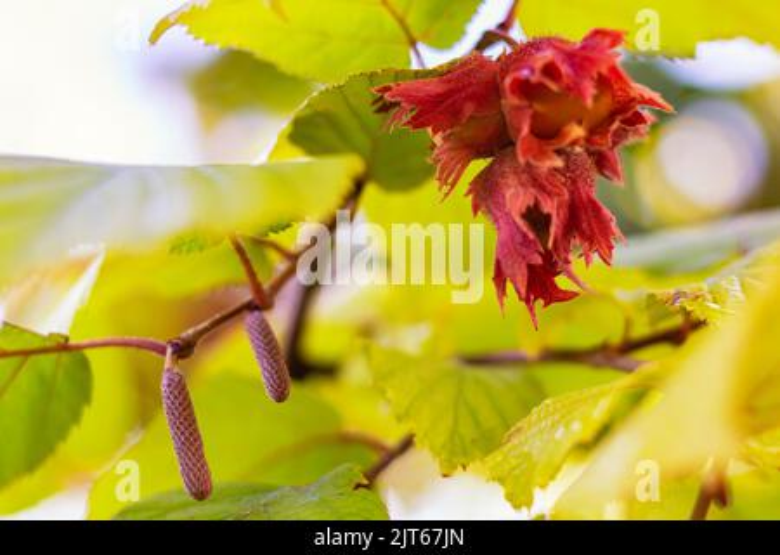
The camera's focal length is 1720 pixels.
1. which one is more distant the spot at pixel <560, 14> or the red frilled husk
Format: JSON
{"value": "spot at pixel <560, 14>"}
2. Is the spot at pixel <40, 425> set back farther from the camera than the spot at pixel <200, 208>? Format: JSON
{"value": true}
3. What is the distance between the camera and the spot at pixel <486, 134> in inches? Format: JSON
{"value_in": 13.7}
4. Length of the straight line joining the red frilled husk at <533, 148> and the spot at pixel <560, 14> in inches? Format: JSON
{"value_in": 3.9}
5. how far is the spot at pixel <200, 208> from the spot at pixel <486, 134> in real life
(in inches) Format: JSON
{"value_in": 2.5}
